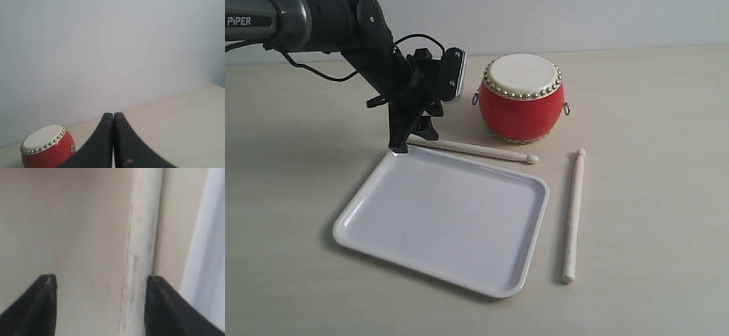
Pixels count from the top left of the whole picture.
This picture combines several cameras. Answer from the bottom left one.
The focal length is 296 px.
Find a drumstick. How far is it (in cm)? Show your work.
Pixel: (147, 207)
Edge pixels: (128, 229), (155, 232)
Span in the image = √((155 - 128)² + (232 - 229)²) = 27 px
Physical span ≈ 1.4 cm
Distance = focal length · physical span / span in the image = 296 · 1.4 / 27 = 15.3 cm
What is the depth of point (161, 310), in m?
0.09
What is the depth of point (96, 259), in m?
0.17
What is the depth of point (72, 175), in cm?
16.7
